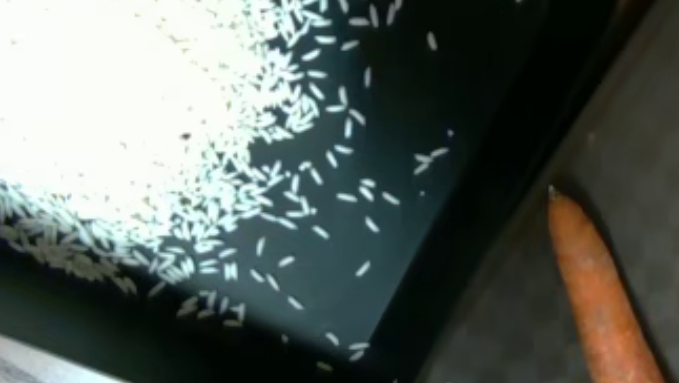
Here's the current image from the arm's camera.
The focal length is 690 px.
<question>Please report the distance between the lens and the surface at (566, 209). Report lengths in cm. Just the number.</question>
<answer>23.5</answer>
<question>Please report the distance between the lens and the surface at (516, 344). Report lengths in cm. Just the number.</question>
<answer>25.3</answer>
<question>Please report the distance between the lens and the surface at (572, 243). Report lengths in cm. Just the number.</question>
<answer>23.4</answer>
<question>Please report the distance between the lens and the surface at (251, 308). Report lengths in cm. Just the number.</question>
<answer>24.7</answer>
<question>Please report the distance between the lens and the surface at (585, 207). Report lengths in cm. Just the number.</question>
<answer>24.6</answer>
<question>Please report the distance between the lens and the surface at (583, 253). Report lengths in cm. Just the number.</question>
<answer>23.4</answer>
